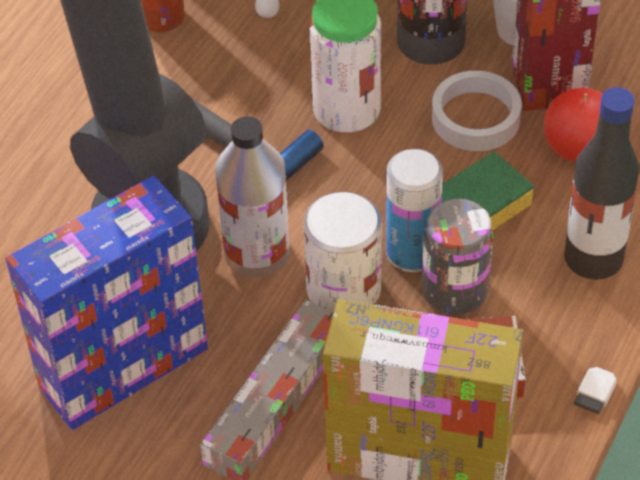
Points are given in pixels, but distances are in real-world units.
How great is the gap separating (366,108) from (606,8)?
328 millimetres

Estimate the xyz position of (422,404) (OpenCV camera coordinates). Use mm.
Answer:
(88, 141, 1559)

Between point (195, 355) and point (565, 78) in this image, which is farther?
point (565, 78)

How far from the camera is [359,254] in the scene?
67.44 inches

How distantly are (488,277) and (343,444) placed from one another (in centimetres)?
24.4

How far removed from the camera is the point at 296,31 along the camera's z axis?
203.8 centimetres

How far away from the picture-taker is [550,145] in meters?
1.89

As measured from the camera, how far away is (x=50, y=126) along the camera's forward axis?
195.7cm

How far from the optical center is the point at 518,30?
193.1 centimetres

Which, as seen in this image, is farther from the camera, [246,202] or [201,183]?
[201,183]

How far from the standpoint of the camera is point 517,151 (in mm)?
1919

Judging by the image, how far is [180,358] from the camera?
5.738 feet

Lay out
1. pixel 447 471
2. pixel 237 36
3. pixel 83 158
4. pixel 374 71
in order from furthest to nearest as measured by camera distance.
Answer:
1. pixel 237 36
2. pixel 374 71
3. pixel 83 158
4. pixel 447 471

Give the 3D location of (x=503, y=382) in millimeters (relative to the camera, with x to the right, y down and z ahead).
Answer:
(152, 118, 1511)

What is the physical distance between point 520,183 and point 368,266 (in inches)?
8.33

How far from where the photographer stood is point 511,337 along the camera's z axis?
1.54 meters

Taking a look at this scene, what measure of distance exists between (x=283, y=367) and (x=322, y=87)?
33.7 centimetres
